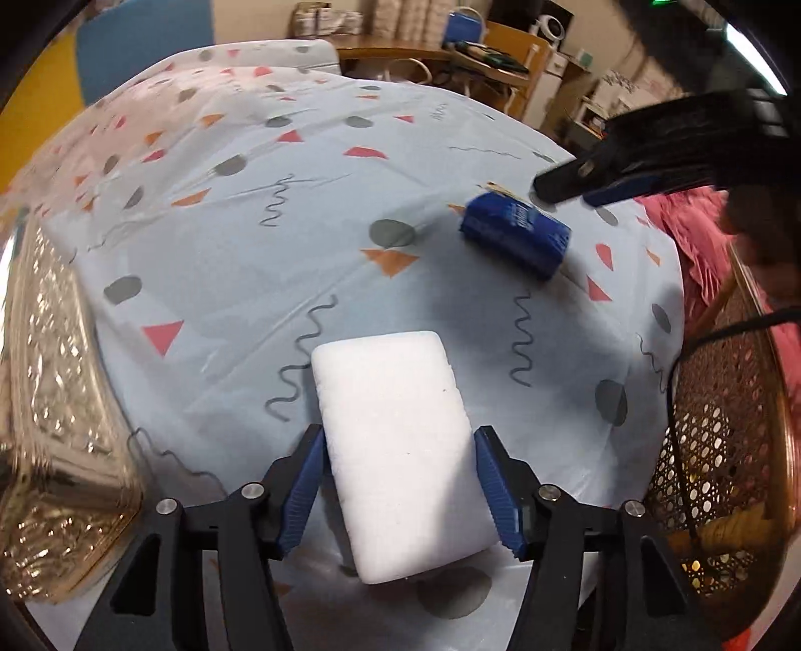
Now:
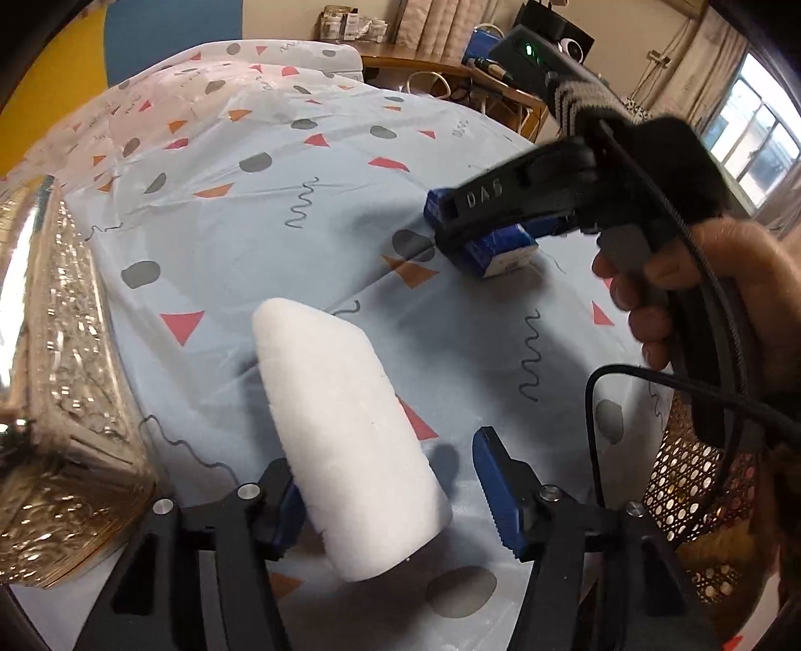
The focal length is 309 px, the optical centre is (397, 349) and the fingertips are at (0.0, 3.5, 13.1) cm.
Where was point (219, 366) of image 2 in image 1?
[199, 373]
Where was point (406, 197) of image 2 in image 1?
[383, 185]
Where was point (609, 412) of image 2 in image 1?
[610, 393]
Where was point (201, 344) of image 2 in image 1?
[181, 353]
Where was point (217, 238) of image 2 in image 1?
[194, 246]
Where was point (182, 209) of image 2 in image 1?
[160, 221]
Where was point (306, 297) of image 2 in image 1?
[283, 296]
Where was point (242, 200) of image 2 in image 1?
[217, 205]
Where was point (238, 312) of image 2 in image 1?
[217, 318]
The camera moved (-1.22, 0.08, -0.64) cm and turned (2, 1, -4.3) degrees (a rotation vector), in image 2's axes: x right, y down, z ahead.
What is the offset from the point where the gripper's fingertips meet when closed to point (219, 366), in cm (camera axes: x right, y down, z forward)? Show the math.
Same point in image 1: (199, 373)
Lens distortion: too large to triangulate
Depth ≈ 13.2 cm
Right of the camera ≈ -8.7 cm
Down from the camera ≈ 0.8 cm
From the fingertips = (right, down, depth) - fingertips = (-8.7, 0.8, 13.2) - (0.0, 3.5, 13.1) = (-8.7, -2.7, 0.1) cm
Would closing now pinch that exact spot? no
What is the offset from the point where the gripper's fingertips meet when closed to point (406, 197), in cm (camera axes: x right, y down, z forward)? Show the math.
Same point in image 1: (383, 185)
Lens distortion: large, but it has little effect on this depth
Corrected for the turn = (383, 185) rotated by (-2, -1, 4.3) degrees = (390, 198)
Shift in x = 390 - 406 = -16 px
Pixels from centre = 390 - 397 = -7 px
Depth = (focal length · move right - pixels from centre · move ahead) / shift = (309 · (-1.22) - (-7) · (-0.64)) / (-16) = (-376.98 - 4.48) / (-16) = -381.46 / (-16) = 23.8 cm
Right of the camera ≈ 0.7 cm
Down from the camera ≈ -12.9 cm
From the fingertips = (right, down, depth) - fingertips = (0.7, -12.9, 23.8) - (0.0, 3.5, 13.1) = (0.7, -16.4, 10.7) cm
Would closing now pinch that exact spot? no
